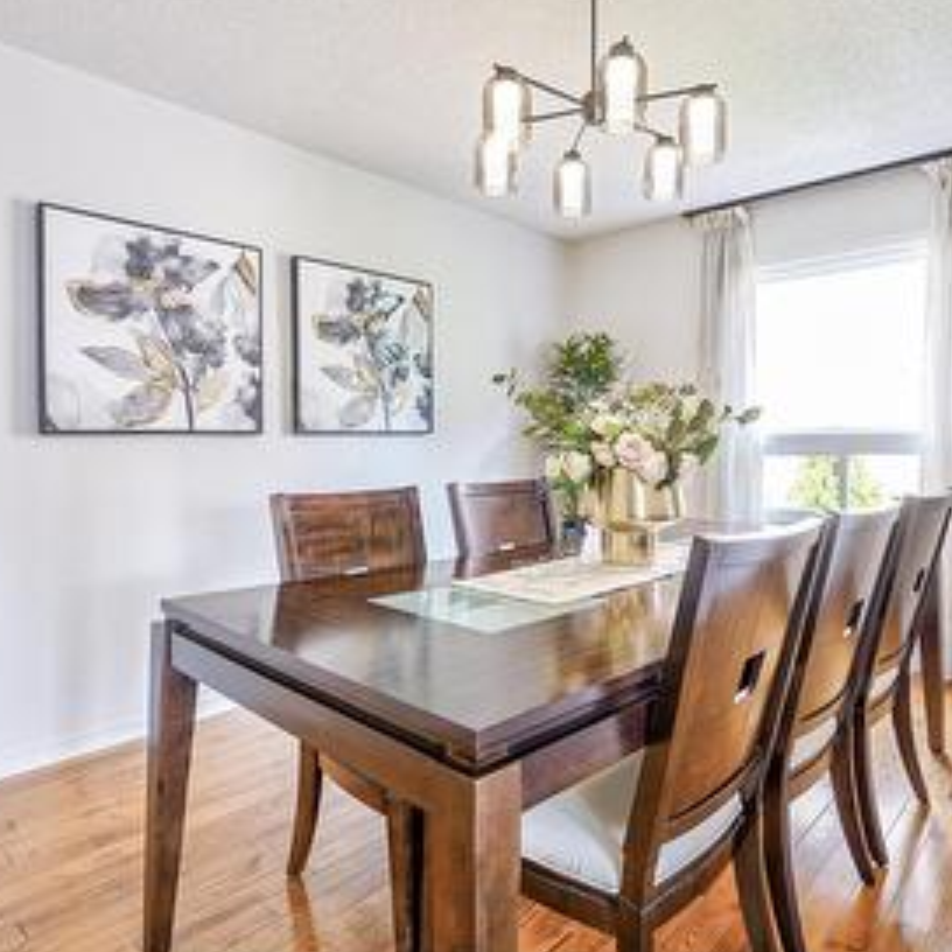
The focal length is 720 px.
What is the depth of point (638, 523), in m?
1.958
